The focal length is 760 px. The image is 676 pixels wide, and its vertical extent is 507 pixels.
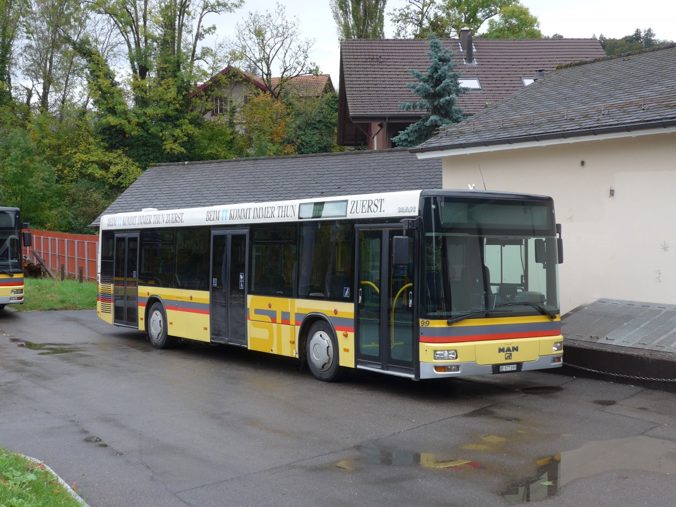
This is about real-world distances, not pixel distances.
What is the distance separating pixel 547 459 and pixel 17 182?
38.7m

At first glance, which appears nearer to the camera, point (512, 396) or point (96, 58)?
point (512, 396)

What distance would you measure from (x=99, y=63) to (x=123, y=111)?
3585 millimetres

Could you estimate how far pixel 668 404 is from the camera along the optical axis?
960 centimetres

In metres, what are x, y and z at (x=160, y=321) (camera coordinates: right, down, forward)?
(-3.69, 1.41, 15.87)

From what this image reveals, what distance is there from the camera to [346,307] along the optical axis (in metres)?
11.0

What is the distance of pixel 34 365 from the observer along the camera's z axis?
522 inches

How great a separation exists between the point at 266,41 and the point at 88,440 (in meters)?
48.4

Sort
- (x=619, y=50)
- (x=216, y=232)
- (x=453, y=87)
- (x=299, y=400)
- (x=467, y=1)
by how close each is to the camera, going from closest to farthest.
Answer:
(x=299, y=400)
(x=216, y=232)
(x=453, y=87)
(x=467, y=1)
(x=619, y=50)

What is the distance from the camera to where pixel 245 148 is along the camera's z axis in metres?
51.2

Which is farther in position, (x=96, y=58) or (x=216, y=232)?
(x=96, y=58)

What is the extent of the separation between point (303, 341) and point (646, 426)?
5.35 meters

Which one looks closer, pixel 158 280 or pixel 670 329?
pixel 670 329

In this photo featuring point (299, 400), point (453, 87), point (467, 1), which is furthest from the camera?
point (467, 1)

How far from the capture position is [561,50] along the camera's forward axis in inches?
1522

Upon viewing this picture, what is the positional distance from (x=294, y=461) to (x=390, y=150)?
17377 millimetres

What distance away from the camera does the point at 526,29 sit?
58.0m

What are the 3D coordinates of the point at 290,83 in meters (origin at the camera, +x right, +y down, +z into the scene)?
(-3.36, -12.04, 53.94)

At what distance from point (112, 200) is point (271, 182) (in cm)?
2370

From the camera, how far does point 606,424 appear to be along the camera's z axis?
852 centimetres

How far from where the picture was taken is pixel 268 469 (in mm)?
6855

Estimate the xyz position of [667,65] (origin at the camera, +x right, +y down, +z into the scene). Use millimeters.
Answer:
(7446, -4254, 17234)

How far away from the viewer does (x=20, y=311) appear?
24.0m
